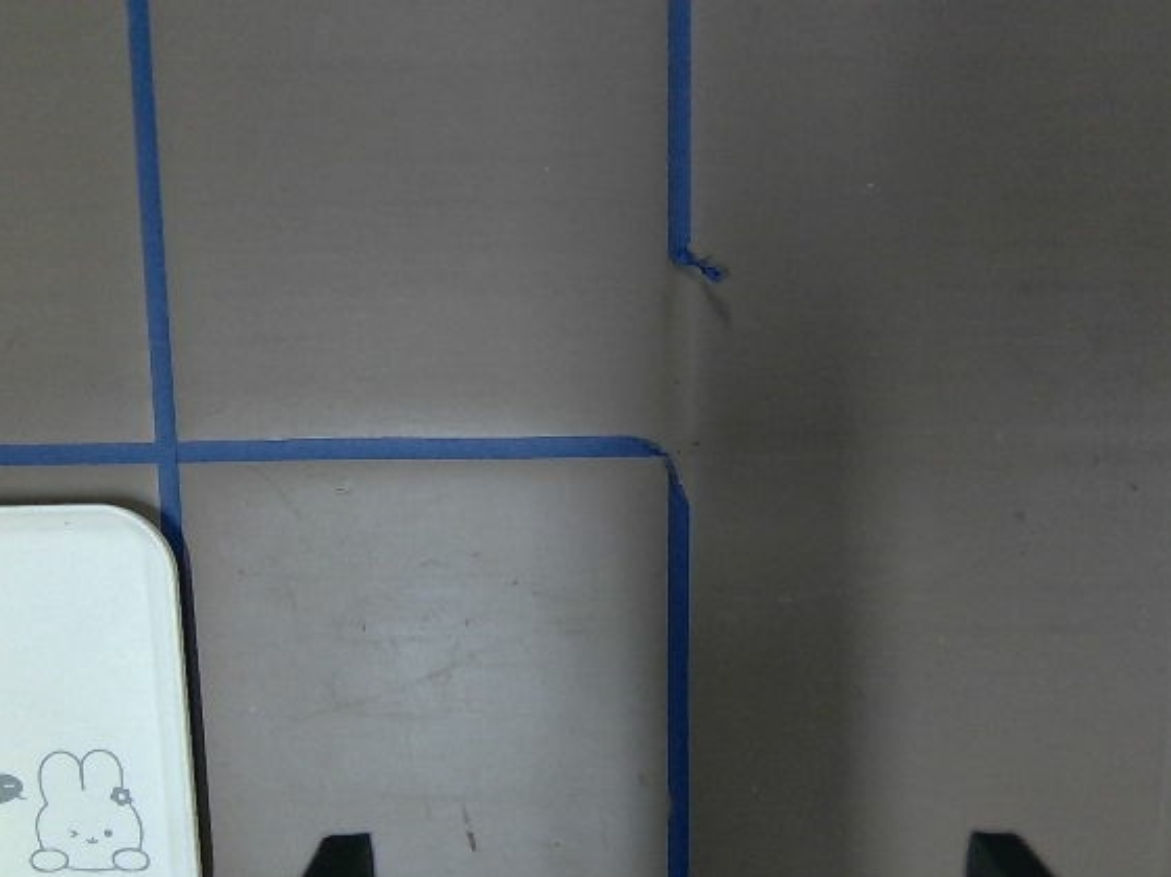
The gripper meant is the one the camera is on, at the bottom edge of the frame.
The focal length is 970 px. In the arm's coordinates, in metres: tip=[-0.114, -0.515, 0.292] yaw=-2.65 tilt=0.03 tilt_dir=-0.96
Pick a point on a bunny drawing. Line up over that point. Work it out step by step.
Bunny drawing: at (90, 830)
Spot straight below the gripper: (637, 572)
Gap right in the image ≈ -0.272 m
Gap up in the image ≈ -0.125 m
Image right, in the arm's axes = (cos(yaw), sin(yaw)) = (cos(-2.65), sin(-2.65)) = (-0.882, -0.472)
Image up, in the arm's axes = (-sin(yaw), cos(yaw)) = (0.472, -0.882)
Move = gap right × image right + gap up × image up = -0.272 × (-0.882, -0.472) + (-0.125) × (0.472, -0.882) = (0.181, 0.239) m
Goal = tip + move = (-0.114, -0.515) + (0.181, 0.239) = (0.067, -0.276) m
Distance to move = √(0.181² + 0.239²) = 0.300 m
Lined up before moving (within 0.02 m)? 0.300 ≥ 0.02, so no
